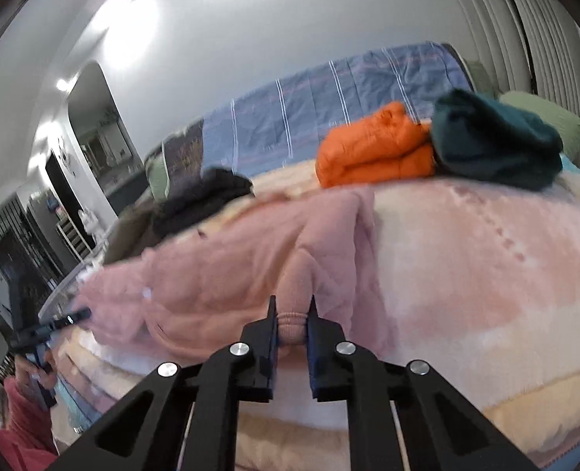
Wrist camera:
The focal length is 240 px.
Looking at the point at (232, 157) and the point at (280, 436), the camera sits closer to the point at (280, 436).
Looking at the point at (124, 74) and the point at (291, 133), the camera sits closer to the point at (291, 133).
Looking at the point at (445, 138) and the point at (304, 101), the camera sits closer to the point at (445, 138).
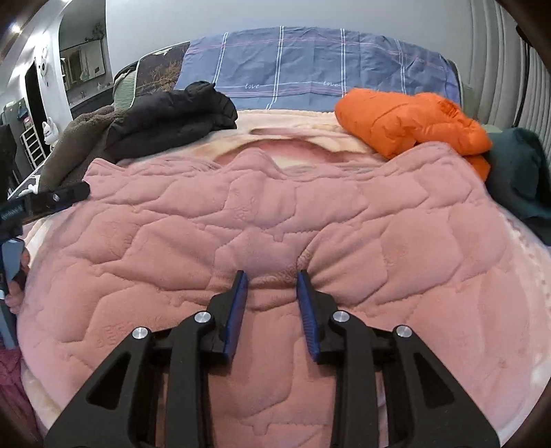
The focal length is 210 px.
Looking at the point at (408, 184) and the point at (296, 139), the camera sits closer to the point at (408, 184).
